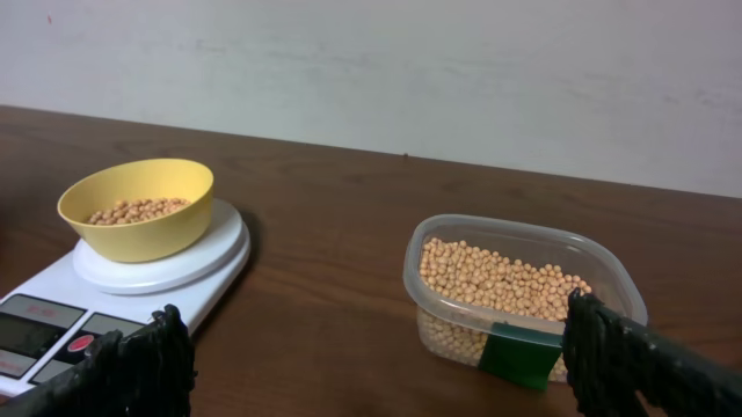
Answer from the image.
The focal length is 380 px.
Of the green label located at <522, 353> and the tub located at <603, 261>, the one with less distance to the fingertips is the green label.
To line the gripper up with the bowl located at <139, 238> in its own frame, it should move 17 cm left and 7 cm down.
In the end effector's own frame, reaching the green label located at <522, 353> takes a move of 10 cm right, 12 cm down and 11 cm forward.
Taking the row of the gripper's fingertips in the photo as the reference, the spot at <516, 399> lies below it.
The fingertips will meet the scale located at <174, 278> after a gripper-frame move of 16 cm left, 11 cm down and 18 cm forward.
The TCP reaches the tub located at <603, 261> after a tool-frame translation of 18 cm right, 9 cm down and 18 cm forward.
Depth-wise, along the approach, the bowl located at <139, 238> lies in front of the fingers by 17 cm.
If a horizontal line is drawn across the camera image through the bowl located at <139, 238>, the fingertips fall below it.
